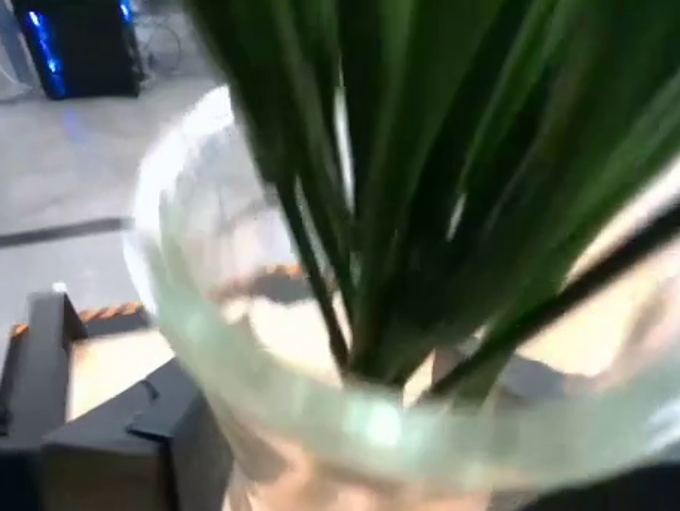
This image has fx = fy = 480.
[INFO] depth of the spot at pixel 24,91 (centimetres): 227.2
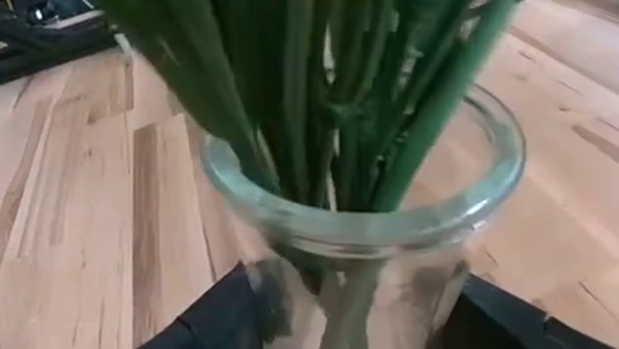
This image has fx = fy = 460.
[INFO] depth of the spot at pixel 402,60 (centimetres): 6.6
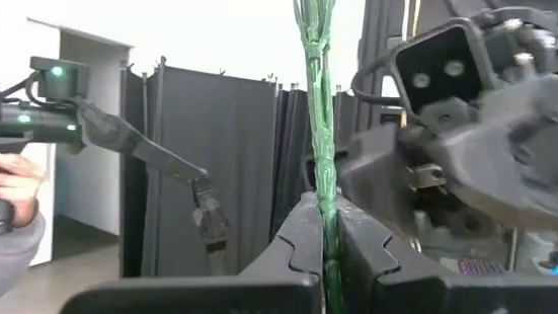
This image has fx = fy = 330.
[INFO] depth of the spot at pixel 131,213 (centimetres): 253.3
